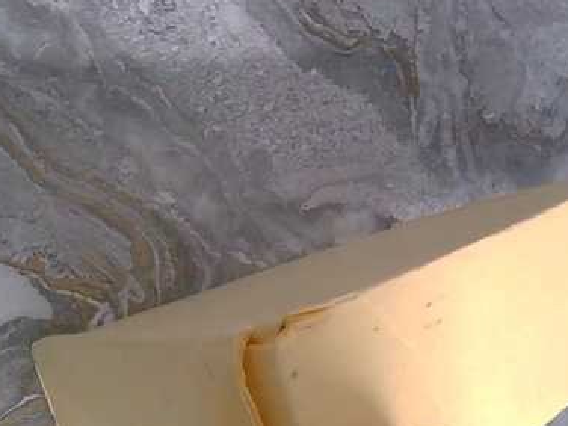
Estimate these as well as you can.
Q: Please determine whether the spot at pixel 520,70 is closer to the camera than the spot at pixel 411,29.
A: No.
Q: Please verify whether the lens is less than 0.09 meters from the spot at pixel 159,188.
A: No.
Q: What's the camera's distance to the spot at pixel 402,127? Measure in m. Just the number.
A: 0.27
Q: What depth does the camera see the spot at pixel 8,404 at? Measure in m. Just the number.
A: 0.15
Q: What's the range from the camera to the spot at pixel 550,313? Measure in m. Just the number.
A: 0.13
